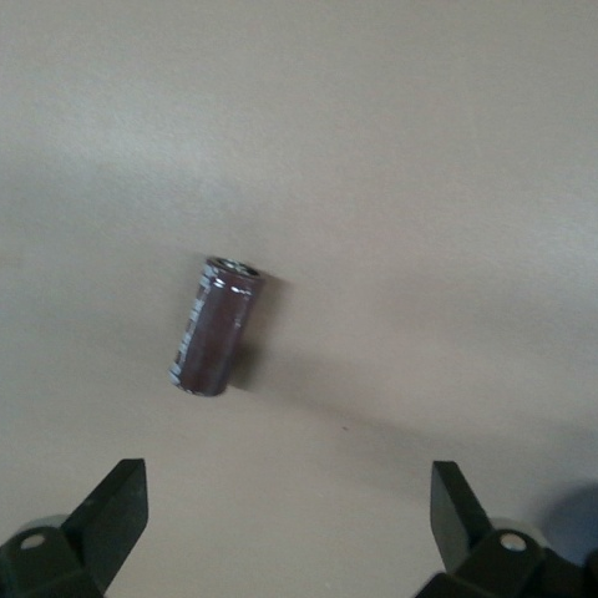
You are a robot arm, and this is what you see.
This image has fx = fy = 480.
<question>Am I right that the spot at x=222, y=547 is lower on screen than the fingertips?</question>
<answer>Yes.</answer>
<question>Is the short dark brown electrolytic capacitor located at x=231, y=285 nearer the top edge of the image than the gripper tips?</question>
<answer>Yes.</answer>
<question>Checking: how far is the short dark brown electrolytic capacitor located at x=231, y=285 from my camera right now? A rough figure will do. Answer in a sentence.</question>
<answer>The short dark brown electrolytic capacitor located at x=231, y=285 sits about 213 mm away.</answer>
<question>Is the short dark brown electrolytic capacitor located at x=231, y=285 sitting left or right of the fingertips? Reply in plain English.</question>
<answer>Left for the short dark brown electrolytic capacitor located at x=231, y=285.</answer>
